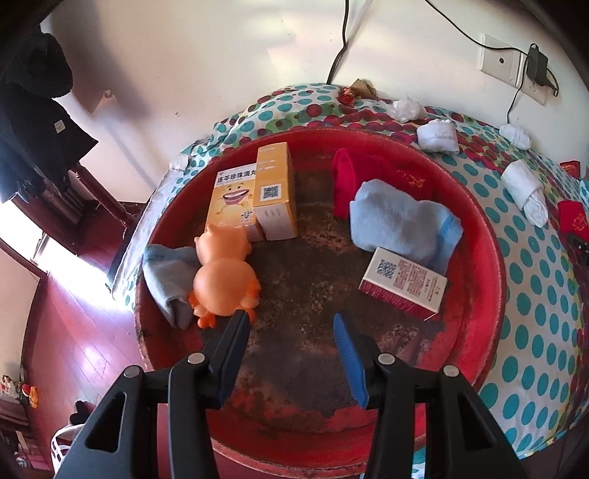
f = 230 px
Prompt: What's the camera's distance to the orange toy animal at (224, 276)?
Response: Its depth is about 159 millimeters.

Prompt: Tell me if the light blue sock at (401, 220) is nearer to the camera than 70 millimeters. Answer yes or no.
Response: No

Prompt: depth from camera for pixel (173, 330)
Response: The depth is 181 millimeters.

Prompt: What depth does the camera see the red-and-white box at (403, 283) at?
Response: 144 millimeters.

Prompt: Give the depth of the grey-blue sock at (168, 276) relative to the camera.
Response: Around 164 millimeters.

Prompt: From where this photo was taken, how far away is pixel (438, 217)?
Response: Depth: 150 millimeters.

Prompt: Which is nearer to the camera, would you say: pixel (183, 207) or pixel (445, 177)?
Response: Pretty sure it's pixel (445, 177).

